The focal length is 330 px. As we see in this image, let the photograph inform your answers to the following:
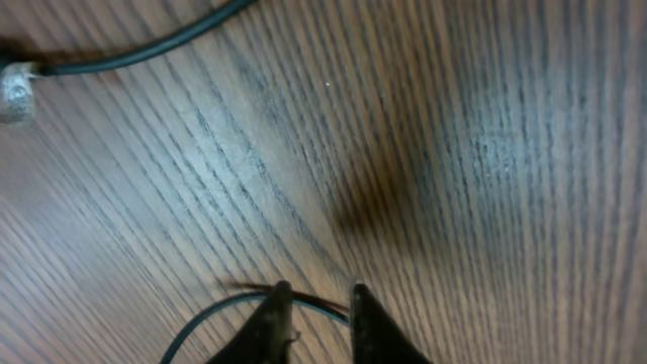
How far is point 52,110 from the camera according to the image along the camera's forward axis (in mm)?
108

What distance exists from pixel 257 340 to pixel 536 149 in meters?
0.09

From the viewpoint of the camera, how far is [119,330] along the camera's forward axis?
0.513 ft

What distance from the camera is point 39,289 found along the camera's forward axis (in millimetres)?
152

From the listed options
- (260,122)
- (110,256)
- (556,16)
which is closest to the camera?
(556,16)

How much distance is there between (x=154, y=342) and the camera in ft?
0.51

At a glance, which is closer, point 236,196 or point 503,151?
point 503,151

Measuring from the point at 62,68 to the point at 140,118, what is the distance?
0.03m

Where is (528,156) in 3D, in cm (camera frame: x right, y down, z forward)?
(5.7, -0.7, 9.2)

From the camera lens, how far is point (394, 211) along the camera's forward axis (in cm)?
10.5

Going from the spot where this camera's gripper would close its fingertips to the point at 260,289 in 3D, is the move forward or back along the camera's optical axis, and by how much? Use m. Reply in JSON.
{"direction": "forward", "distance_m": 0.034}

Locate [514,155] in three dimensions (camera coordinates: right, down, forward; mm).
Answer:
(53, -8, 92)

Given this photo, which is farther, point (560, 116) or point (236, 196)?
point (236, 196)

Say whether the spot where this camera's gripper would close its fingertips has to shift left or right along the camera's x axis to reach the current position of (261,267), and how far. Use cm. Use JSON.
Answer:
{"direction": "left", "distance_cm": 2.3}

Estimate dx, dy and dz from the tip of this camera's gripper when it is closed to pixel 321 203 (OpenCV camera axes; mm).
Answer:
(0, -27, 13)

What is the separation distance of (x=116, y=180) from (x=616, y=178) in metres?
0.16

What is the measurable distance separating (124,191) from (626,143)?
15.6 cm

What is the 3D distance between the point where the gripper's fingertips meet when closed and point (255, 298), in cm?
4.7

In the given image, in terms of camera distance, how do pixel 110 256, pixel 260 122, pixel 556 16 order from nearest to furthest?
pixel 556 16 < pixel 260 122 < pixel 110 256

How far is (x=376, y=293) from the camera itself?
4.77 inches

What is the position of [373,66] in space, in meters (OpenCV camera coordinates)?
(0.013, -0.031, 0.088)

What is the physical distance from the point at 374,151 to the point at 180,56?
0.205 feet

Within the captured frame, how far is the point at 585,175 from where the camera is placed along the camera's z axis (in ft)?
0.30

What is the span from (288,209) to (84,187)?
7.8 cm

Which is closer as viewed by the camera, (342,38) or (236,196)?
(342,38)

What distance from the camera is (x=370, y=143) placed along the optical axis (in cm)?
9.6

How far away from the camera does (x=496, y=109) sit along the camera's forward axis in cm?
8.7
